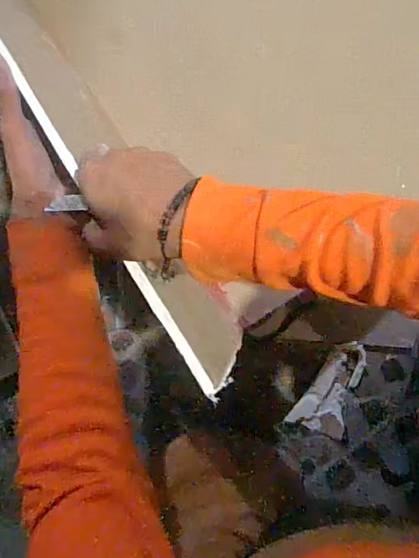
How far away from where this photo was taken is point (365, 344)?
0.613 m

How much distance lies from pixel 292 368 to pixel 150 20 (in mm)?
508

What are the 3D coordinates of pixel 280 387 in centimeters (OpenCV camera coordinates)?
(11.1, 16.6, 65.9)

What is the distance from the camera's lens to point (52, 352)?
0.396 meters

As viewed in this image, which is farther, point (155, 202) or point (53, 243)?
point (53, 243)

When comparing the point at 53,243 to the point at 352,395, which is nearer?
the point at 53,243

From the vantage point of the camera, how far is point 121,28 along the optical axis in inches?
19.38

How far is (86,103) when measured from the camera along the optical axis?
45.9 centimetres

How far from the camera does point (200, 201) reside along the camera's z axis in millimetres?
279

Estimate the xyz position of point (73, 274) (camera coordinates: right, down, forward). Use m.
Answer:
(-0.127, -0.005, 0.410)

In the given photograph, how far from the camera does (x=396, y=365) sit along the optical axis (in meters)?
0.593

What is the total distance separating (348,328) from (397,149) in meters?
0.260

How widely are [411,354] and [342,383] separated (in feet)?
0.354

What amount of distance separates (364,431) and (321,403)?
2.77 inches

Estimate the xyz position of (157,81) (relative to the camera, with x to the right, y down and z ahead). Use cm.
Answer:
(-6.1, -23.6, 50.4)

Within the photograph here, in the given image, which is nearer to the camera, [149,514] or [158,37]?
[149,514]

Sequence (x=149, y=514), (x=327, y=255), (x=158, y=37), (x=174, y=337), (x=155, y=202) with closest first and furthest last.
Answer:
(x=327, y=255)
(x=155, y=202)
(x=174, y=337)
(x=149, y=514)
(x=158, y=37)

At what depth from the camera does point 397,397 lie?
1.949 feet

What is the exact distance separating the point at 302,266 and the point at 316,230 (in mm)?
25

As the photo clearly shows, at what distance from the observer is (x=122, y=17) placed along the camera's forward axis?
1.605 ft

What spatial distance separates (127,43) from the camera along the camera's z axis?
0.495 m

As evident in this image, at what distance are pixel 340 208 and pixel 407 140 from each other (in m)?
0.307

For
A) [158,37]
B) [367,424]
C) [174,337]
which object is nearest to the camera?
[174,337]
